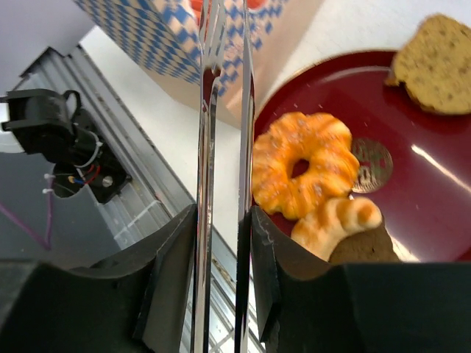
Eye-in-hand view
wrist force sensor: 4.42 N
Q1. Which way is the point located at (335, 220) from the fingertips, left or right, and how far? Answer in centimeters. Use a full sentence.
A1. In the left-right direction, the point located at (335, 220) is displaced from the claw by 10.7 cm right.

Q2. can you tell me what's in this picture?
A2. two long metal strips reach out from a black gripper beside a dark red plate with orange and brown food-like pieces on it, with a patterned box and some black equipment off to the left.

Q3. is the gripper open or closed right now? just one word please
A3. open

Q4. distance from camera to the point located at (335, 220)? Answer in centimeters. Use a full sentence.
A4. As far as I can tell, the point located at (335, 220) is 29.2 cm from the camera.

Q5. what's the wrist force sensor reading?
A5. the wrist force sensor reads 4.42 N.

Q6. How far must the jaws travel forward to reach the level of the point located at (368, 246)? Answer in centimeters. Use a full sentence.
A6. Along the gripper's pointing direction, the point located at (368, 246) lies ahead of the fingertips by 5.1 cm.

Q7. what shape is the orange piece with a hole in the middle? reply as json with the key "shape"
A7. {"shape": "ring"}

